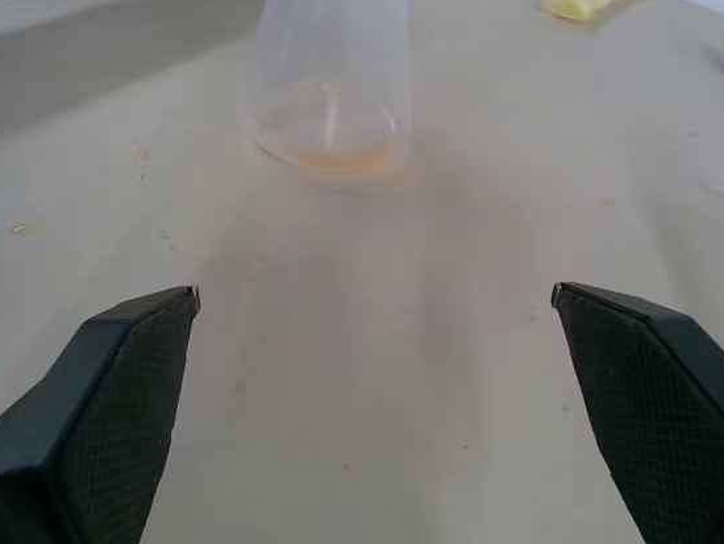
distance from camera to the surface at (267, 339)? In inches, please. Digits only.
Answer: 6.5
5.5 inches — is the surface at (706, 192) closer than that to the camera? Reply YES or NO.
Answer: NO
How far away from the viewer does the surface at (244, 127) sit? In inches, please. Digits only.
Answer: 10.2
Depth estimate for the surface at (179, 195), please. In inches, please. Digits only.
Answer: 8.4
